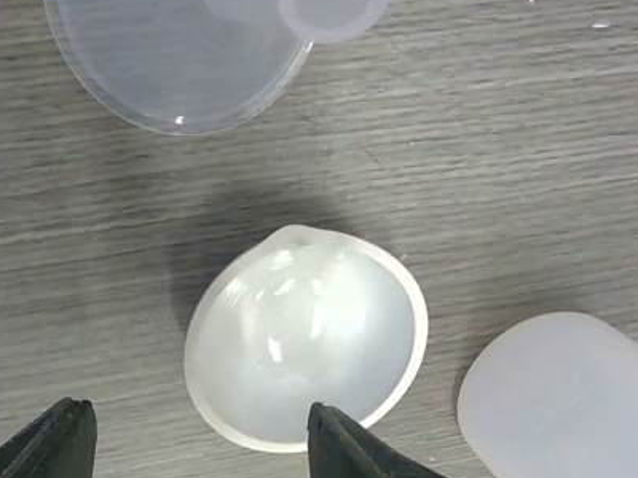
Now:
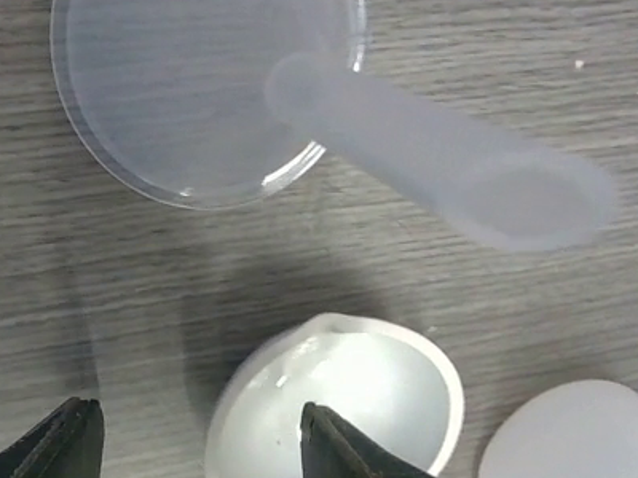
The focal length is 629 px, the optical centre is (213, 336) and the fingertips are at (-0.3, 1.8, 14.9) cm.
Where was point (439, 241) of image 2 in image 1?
[406, 170]
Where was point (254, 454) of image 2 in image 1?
[234, 367]
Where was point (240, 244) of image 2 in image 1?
[217, 169]
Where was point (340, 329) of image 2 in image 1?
[306, 242]
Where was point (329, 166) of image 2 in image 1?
[297, 95]
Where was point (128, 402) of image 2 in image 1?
[119, 319]
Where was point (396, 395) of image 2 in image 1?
[368, 320]
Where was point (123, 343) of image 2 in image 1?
[114, 262]
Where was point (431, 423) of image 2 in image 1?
[399, 346]
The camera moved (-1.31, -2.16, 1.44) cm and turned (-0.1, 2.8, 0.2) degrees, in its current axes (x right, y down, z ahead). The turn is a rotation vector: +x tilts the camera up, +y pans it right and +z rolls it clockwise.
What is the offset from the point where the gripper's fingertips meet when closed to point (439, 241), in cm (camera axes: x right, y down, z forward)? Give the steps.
Match in image 1: (406, 170)
Lens distortion: small
Corrected for the turn = (406, 170) rotated by (0.1, -2.8, -0.2) degrees = (372, 170)
Parallax in y = 170 − 241 = -71 px
Pixels from centre = 170 − 336 = -166 px
Depth = (focal length × move down − pixels from centre × move ahead) / parallax = (629 × (-2.16) − (-166) × 1.44) / (-71) = (-1358.64 − (-239.04)) / (-71) = -1119.6 / (-71) = 15.8 cm
Right of the camera = (x − centre x) × depth / focal length = (439 − 213) × 15.8 / 629 = 5.7 cm
Down from the camera = (y − centre y) × depth / focal length = (241 − 336) × 15.8 / 629 = -2.4 cm
Offset = (right, down, depth) − fingertips = (5.7, -2.4, 15.8) − (-0.3, 1.8, 14.9) = (6.0, -4.2, 0.9) cm
Between the fingers? no
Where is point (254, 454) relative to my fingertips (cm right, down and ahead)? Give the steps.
Match in image 1: (234, 367)
Lens distortion: small
Corrected for the turn = (234, 367) rotated by (0.1, -2.8, -0.2) degrees = (203, 366)
Parallax in y = 366 − 454 = -88 px
Pixels from centre = 366 − 336 = 30 px
Depth = (focal length × move down − pixels from centre × move ahead) / parallax = (629 × (-2.16) − 30 × 1.44) / (-88) = (-1358.64 − 43.2) / (-88) = -1401.84 / (-88) = 15.9 cm
Right of the camera = (x − centre x) × depth / focal length = (254 − 213) × 15.9 / 629 = 1.0 cm
Down from the camera = (y − centre y) × depth / focal length = (454 − 336) × 15.9 / 629 = 3.0 cm
Offset = (right, down, depth) − fingertips = (1.0, 3.0, 15.9) − (-0.3, 1.8, 14.9) = (1.3, 1.2, 1.0) cm
Between the fingers? maybe
